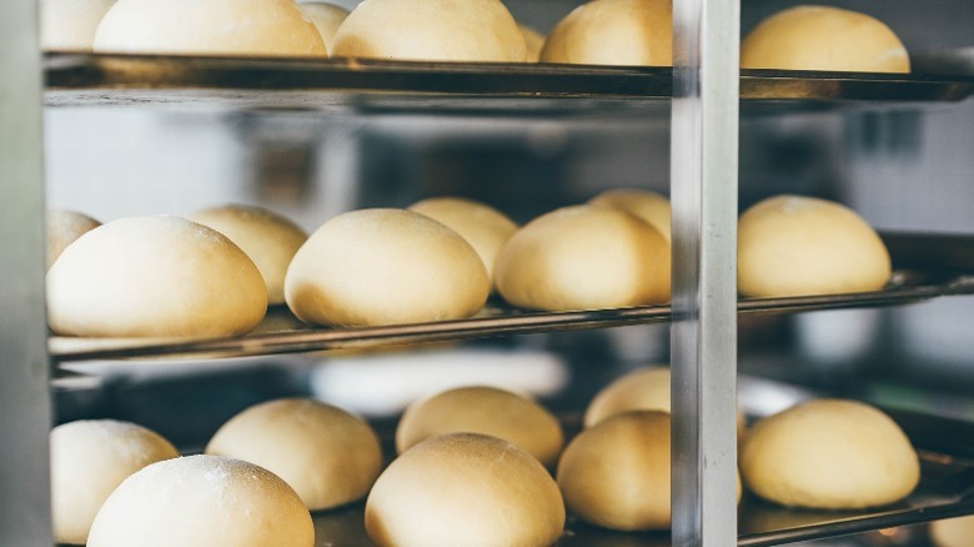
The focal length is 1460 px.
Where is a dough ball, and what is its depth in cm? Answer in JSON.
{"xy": [155, 282], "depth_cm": 80.8}
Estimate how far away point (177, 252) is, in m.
0.828
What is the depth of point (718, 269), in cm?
85.0
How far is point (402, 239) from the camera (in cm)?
90.7
